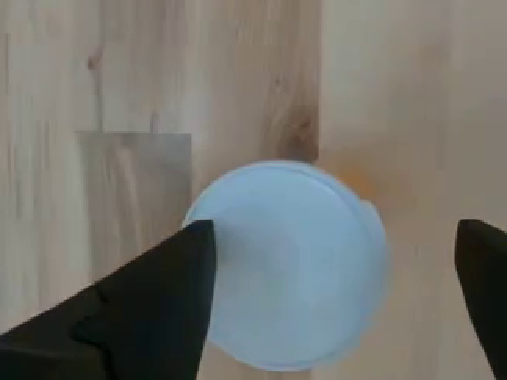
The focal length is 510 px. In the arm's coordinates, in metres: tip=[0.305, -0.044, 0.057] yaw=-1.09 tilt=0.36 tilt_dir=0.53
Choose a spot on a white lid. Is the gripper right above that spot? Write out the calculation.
White lid: at (301, 235)
Spot straight below the gripper: (336, 244)
Error right in the image ≈ -0.008 m
Error up in the image ≈ 0.002 m
Image right, in the arm's axes = (cos(yaw), sin(yaw)) = (cos(-1.09), sin(-1.09)) = (0.462, -0.887)
Image up, in the arm's axes = (-sin(yaw), cos(yaw)) = (0.887, 0.462)
Move = error right × image right + error up × image up = -0.008 × (0.462, -0.887) + 0.002 × (0.887, 0.462) = (-0.002, 0.008) m
Target = tip + move = (0.305, -0.044) + (-0.002, 0.008) = (0.303, -0.036) m
Length of the move = √((-0.002)² + 0.008²) = 0.008 m
Lined up (within 0.02 m)? 0.008 < 0.02, so yes
